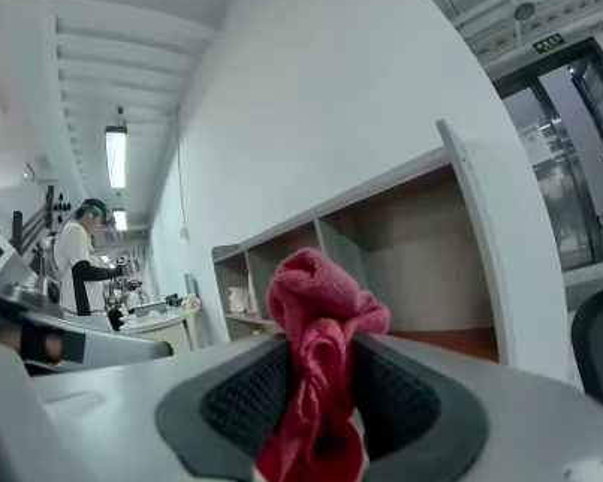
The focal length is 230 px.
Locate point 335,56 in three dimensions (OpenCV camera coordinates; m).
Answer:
(0.083, -0.485, 0.476)

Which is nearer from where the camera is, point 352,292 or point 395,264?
point 352,292

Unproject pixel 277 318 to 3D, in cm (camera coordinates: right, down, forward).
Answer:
(-1.2, 3.7, 10.8)

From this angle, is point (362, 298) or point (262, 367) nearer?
point (262, 367)

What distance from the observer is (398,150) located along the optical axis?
402 millimetres

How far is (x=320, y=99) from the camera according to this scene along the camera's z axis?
1.758 feet

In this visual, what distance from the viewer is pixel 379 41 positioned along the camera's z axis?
1.249 feet

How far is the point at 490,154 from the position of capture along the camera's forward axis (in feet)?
0.914

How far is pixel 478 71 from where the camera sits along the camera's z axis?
0.257 metres

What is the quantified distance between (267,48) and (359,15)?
45.4 centimetres

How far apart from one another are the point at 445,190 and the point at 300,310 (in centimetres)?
37.4

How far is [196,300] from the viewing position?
1541 mm

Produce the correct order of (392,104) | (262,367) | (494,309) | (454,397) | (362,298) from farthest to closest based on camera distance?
1. (392,104)
2. (494,309)
3. (362,298)
4. (262,367)
5. (454,397)

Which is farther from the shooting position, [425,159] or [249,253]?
[249,253]

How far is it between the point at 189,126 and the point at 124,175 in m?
1.271

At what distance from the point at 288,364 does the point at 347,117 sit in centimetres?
53.0

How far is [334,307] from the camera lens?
10.1 centimetres

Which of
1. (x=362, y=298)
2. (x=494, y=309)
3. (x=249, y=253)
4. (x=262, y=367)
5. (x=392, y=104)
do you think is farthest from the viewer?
(x=249, y=253)

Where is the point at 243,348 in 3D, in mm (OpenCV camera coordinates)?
(-25, 45, 91)

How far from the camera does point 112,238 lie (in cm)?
340.8

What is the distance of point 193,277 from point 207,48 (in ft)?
5.617

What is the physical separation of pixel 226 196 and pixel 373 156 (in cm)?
77.7

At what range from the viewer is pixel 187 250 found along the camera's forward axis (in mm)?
1696
